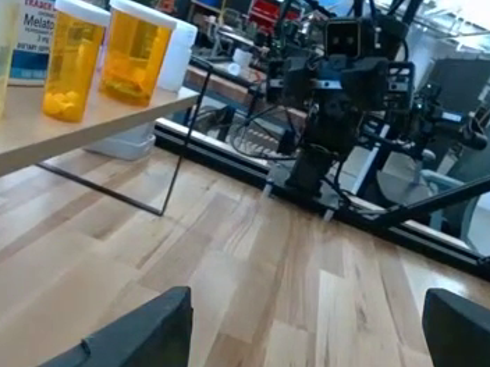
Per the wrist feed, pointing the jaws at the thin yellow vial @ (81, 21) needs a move up.
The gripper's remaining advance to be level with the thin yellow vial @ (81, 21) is 6.0 inches.
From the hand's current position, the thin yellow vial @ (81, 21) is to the left.
